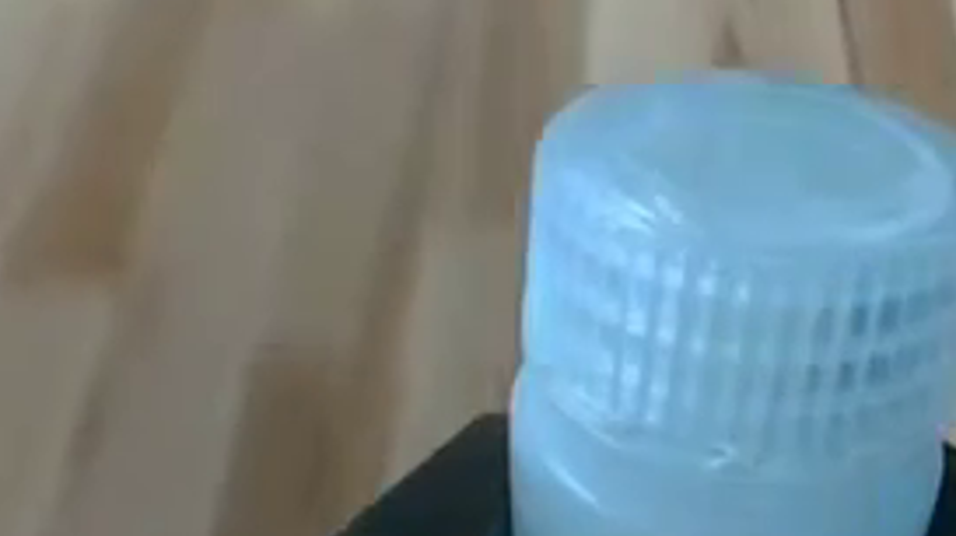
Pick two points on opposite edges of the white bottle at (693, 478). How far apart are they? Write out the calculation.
Physical size ≈ 3.1 cm
Edge pixels: (514, 460), (932, 502)
Apparent size = √((932 − 514)² + (502 − 460)²) = 420 px
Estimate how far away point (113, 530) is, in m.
0.297
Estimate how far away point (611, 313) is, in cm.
7.6
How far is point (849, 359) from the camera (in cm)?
7.4
